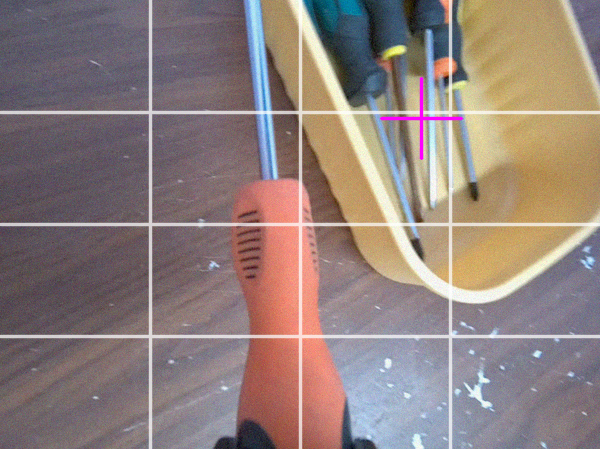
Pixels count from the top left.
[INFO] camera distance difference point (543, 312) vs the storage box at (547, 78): 4 cm.
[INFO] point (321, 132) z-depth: 19 cm.
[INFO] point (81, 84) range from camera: 19 cm.
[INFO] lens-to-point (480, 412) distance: 24 cm.
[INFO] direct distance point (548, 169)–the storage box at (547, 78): 6 cm.
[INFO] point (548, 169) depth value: 24 cm.
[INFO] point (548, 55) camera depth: 23 cm.
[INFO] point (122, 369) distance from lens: 17 cm.
